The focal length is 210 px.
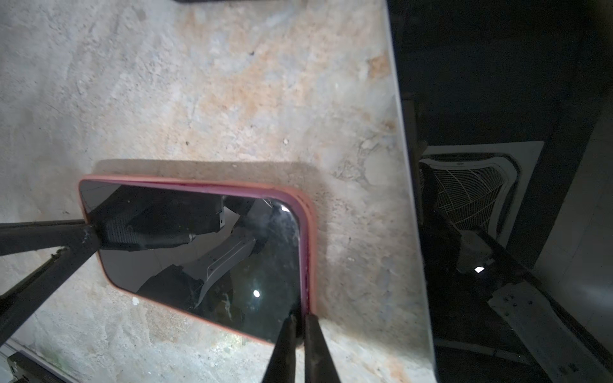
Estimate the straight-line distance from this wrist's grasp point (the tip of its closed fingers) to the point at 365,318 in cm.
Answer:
3.2

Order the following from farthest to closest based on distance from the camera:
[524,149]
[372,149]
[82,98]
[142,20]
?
[82,98]
[142,20]
[372,149]
[524,149]

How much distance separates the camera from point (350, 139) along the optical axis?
0.264ft

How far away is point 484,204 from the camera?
6.3 centimetres

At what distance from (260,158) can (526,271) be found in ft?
0.32

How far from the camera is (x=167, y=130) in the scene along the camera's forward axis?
11.0cm

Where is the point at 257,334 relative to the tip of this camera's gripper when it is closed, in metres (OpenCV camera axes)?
(-0.017, 0.008, 0.011)

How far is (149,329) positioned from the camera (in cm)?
16.2

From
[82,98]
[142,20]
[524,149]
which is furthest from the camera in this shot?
[82,98]

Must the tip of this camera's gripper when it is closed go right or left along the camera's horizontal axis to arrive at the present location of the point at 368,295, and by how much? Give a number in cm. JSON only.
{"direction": "right", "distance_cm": 3.2}

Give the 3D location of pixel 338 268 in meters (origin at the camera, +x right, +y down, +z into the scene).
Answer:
(0.019, 0.026, 0.095)

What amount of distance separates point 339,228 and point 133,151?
122 millimetres

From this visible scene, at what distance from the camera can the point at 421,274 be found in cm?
8.2

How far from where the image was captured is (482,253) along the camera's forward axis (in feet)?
0.22

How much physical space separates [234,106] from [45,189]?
18.5cm

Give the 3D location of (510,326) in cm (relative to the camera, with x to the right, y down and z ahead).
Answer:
(6.9, 3.6, 6.9)

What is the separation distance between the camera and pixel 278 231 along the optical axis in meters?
0.09

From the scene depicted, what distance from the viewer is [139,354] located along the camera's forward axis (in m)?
0.18

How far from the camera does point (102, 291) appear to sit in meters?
0.17

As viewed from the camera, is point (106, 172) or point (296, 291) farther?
point (106, 172)

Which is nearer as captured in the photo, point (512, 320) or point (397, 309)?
point (512, 320)

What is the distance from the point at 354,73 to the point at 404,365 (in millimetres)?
113

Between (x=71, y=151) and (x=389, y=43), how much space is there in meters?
0.19

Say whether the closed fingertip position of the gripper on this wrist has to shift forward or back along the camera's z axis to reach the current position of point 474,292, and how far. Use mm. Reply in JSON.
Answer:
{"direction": "back", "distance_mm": 24}

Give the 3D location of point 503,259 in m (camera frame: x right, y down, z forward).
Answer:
(0.063, 0.015, 0.065)

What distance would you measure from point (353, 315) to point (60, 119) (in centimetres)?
20.8
